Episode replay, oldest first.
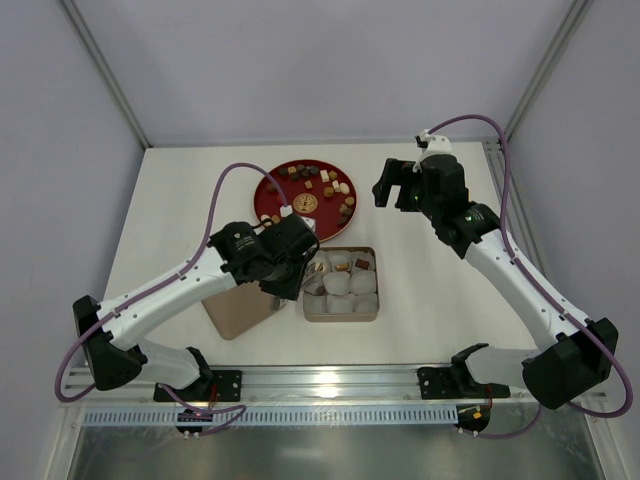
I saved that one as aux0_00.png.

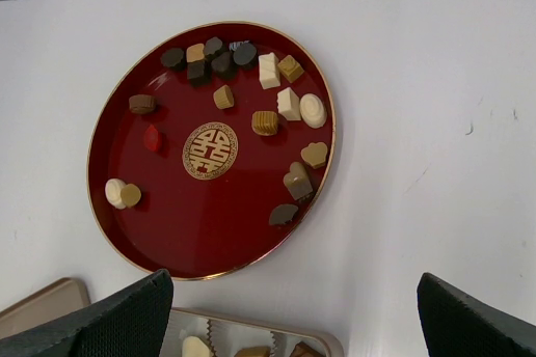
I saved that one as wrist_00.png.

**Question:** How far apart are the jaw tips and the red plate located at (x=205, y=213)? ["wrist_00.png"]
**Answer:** Close to 32 centimetres.

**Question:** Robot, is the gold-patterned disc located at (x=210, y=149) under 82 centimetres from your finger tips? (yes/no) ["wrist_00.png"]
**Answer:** yes

